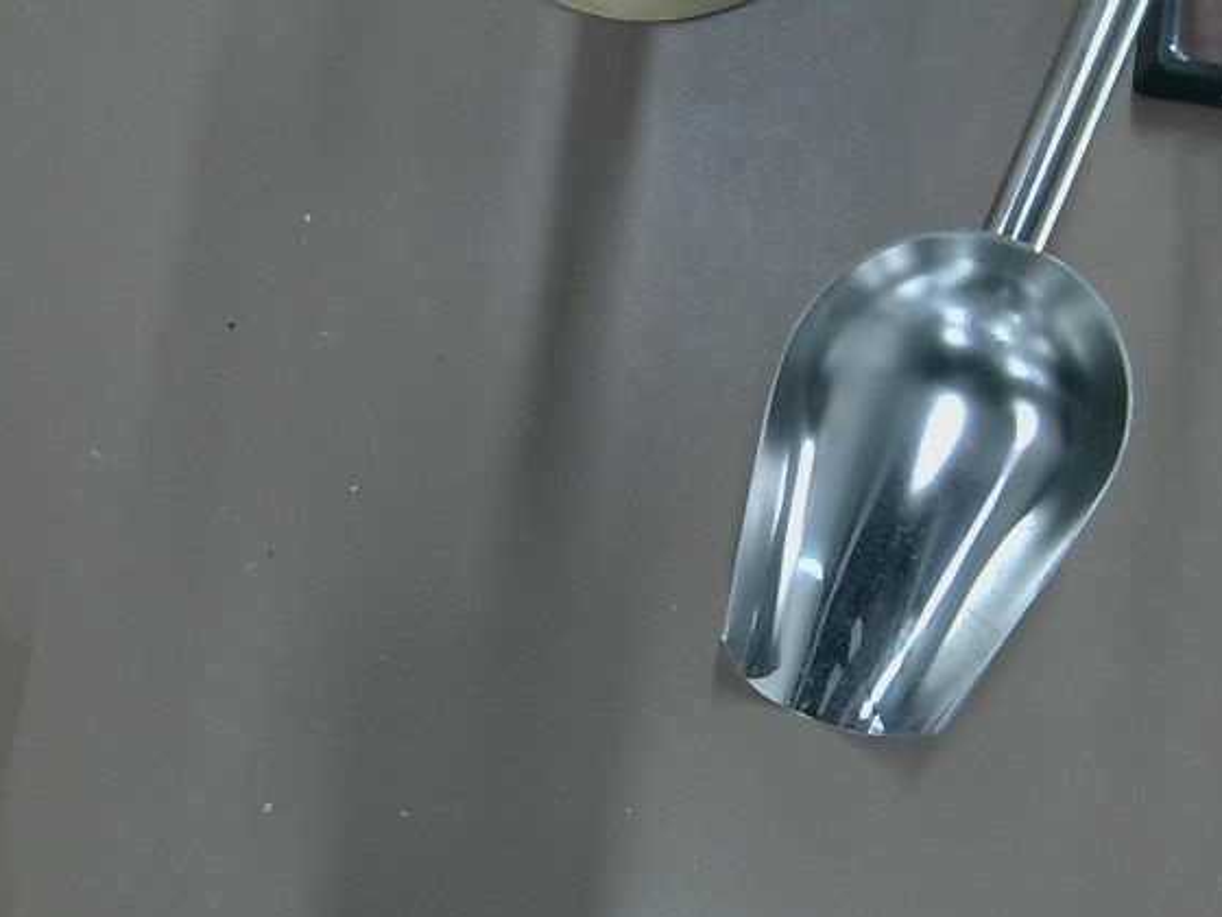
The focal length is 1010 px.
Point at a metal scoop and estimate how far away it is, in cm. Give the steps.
Location: (937, 503)
Edges: (811, 303), (1132, 410)
Size in the image = sqrt((1132 - 811)**2 + (410 - 303)**2) = 338 px
Real size ~ 9.3 cm
Distance = focal length * real size / size in the image = 1010 * 9.3 / 338 = 27.8 cm
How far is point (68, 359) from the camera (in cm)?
33.3
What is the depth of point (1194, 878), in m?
0.308
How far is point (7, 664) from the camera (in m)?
0.325
